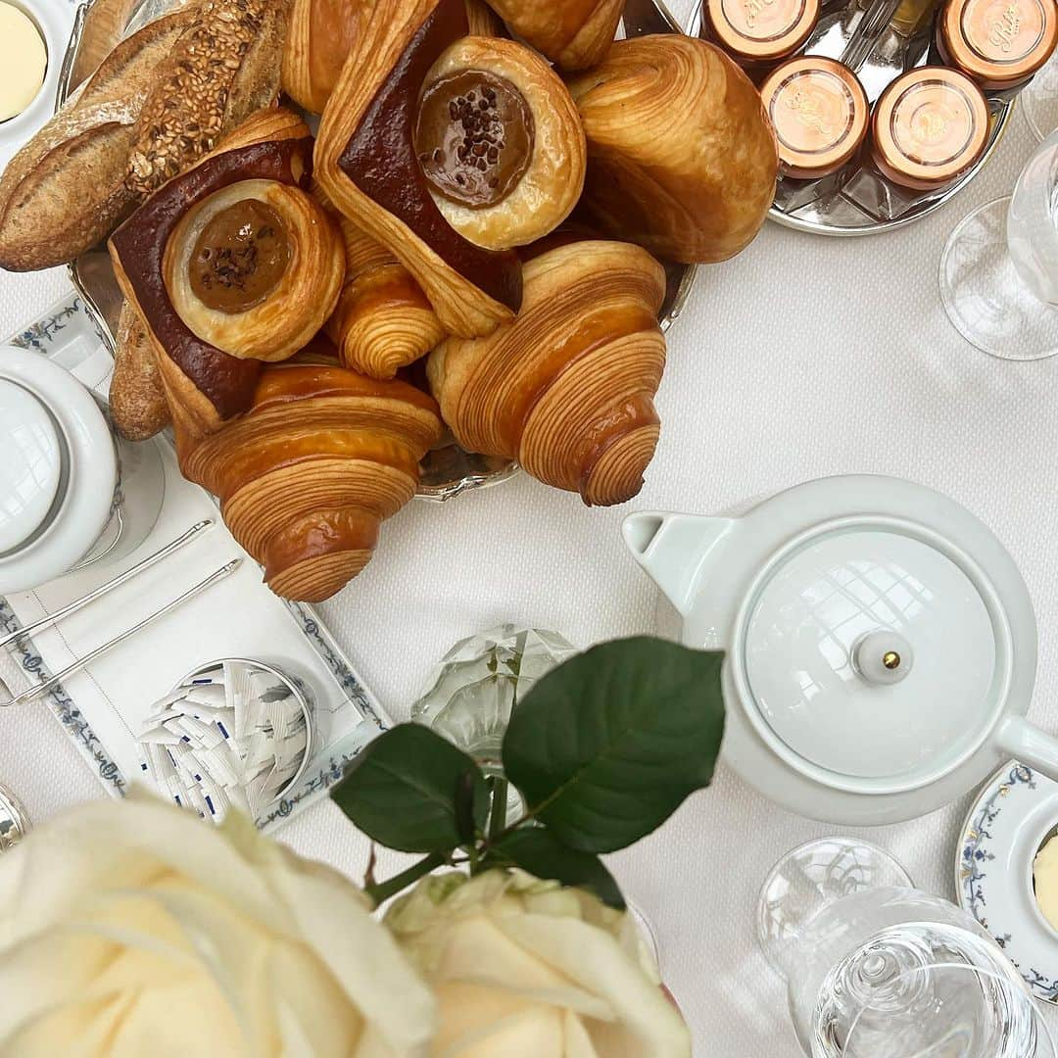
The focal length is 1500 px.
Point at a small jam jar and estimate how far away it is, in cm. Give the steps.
Position in the image: (929, 128)
Opposite edges: (891, 180), (965, 75)
Span in pixels = √((965 - 891)² + (180 - 75)²) = 128 px
True span ≈ 4.8 cm
Distance from the camera = focal length × true span / span in pixels = 1500 × 4.8 / 128 = 56.2 cm
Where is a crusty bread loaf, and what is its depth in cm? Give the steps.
Position in the image: (136, 381)
Opposite edges: (127, 302), (143, 440)
Span in pixels = √((143 - 127)² + (440 - 302)²) = 139 px
True span ≈ 5.0 cm
Distance from the camera = focal length × true span / span in pixels = 1500 × 5.0 / 139 = 54.0 cm
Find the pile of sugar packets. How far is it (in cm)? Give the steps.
Position in the image: (225, 740)
Opposite edges: (143, 771), (304, 710)
Span in pixels = √((304 - 143)² + (771 - 710)²) = 172 px
True span ≈ 6.3 cm
Distance from the camera = focal length × true span / span in pixels = 1500 × 6.3 / 172 = 54.9 cm
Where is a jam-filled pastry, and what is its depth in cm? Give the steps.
Position in the image: (230, 267)
Opposite edges: (183, 426), (278, 109)
Span in pixels = √((278 - 183)² + (426 - 109)²) = 331 px
True span ≈ 11.0 cm
Distance from the camera = focal length × true span / span in pixels = 1500 × 11.0 / 331 = 49.8 cm
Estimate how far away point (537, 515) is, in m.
0.595
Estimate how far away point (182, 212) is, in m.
0.488
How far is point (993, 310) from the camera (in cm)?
59.4
